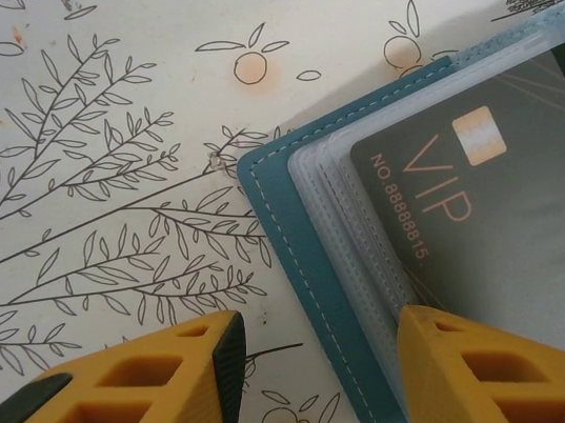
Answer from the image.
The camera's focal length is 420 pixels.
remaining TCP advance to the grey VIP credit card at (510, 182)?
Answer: 1.4cm
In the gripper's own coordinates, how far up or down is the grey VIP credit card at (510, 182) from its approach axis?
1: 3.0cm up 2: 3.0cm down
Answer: 1
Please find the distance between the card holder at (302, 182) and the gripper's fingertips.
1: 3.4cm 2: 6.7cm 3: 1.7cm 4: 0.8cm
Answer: 1
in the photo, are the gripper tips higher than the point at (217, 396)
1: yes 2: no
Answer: 1
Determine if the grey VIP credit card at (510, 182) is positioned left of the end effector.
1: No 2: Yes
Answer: 1
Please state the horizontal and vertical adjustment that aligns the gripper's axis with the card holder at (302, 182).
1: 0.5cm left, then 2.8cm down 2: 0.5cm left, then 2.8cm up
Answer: 2
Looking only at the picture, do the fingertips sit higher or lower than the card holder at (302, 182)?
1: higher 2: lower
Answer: 2
